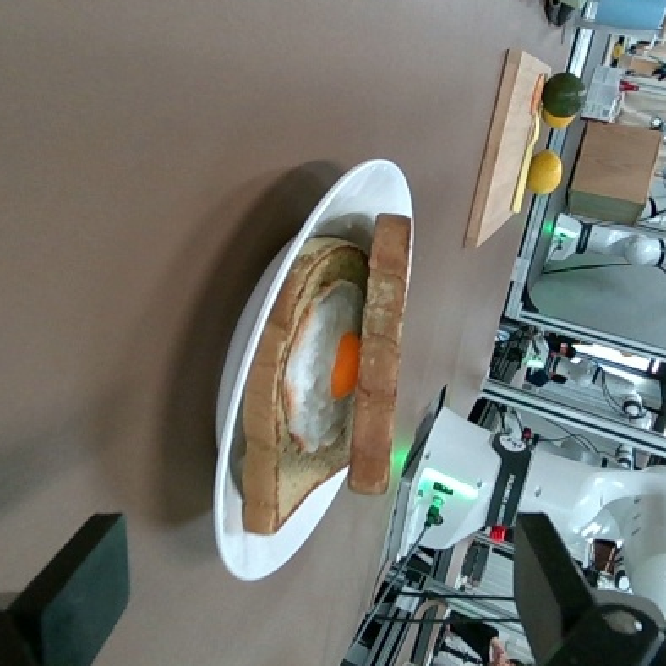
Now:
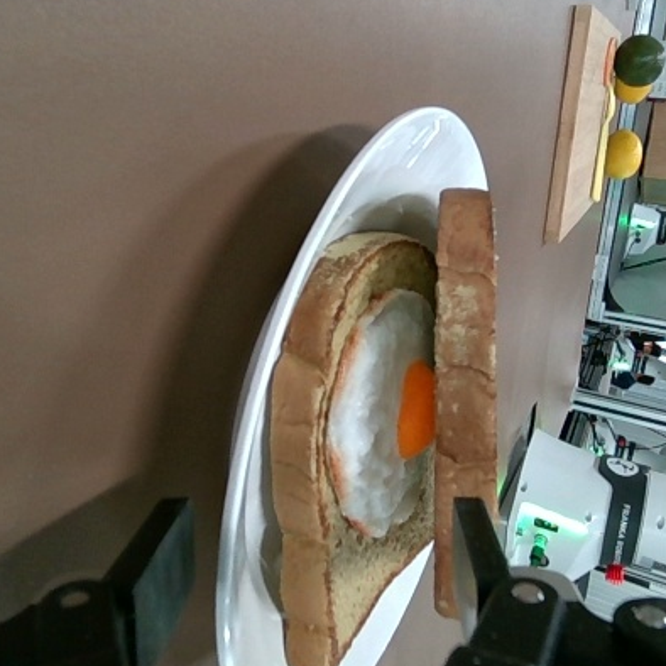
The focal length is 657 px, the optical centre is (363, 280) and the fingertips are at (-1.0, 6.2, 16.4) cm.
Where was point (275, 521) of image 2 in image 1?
[242, 433]
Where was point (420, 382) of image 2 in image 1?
[350, 347]
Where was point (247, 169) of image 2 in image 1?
[252, 195]
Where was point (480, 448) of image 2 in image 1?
[386, 389]
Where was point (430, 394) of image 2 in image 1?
[356, 354]
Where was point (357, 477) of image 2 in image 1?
[302, 405]
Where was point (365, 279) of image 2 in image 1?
[320, 271]
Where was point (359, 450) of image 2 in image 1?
[305, 386]
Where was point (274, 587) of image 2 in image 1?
[238, 479]
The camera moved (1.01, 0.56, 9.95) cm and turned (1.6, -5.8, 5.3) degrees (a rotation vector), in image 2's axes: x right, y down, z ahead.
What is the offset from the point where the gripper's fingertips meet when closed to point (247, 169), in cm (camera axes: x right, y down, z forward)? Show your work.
Same point in image 1: (252, 195)
Lens distortion: small
Without the rotation = (252, 195) rotated by (-1.6, 5.8, -5.3) degrees = (313, 222)
Shift in x = 313 - 247 = 66 px
Pixels from centre = 313 - 363 = -50 px
Depth = (focal length * move right - pixels from centre * move ahead) / shift = (657 * 1.01 - (-50) * 9.95) / 66 = (663.57 - (-497.5)) / 66 = 1161.07 / 66 = 17.6 cm
Right of the camera = (x - centre x) * depth / focal length = (247 - 363) * 17.6 / 657 = -3.1 cm
Down from the camera = (y - centre y) * depth / focal length = (169 - 280) * 17.6 / 657 = -3.0 cm
Offset = (right, down, depth) - fingertips = (-3.1, -3.0, 17.6) - (-1.0, 6.2, 16.4) = (-2.1, -9.2, 1.2) cm
Between the fingers? no
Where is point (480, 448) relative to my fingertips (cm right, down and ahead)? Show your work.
Same point in image 1: (386, 389)
Lens distortion: small
Without the rotation = (386, 389) rotated by (-1.6, 5.8, -5.3) degrees = (464, 403)
Shift in y = 403 - 448 = -45 px
Pixels from centre = 403 - 280 = 123 px
Depth = (focal length * move down - pixels from centre * move ahead) / shift = (657 * 0.56 - 123 * 9.95) / (-45) = (367.92 - 1223.85) / (-45) = -855.93 / (-45) = 19.0 cm
Right of the camera = (x - centre x) * depth / focal length = (480 - 363) * 19.0 / 657 = 3.4 cm
Down from the camera = (y - centre y) * depth / focal length = (448 - 280) * 19.0 / 657 = 4.9 cm
Offset = (right, down, depth) - fingertips = (3.4, 4.9, 19.0) - (-1.0, 6.2, 16.4) = (4.4, -1.3, 2.6) cm
Between the fingers? no
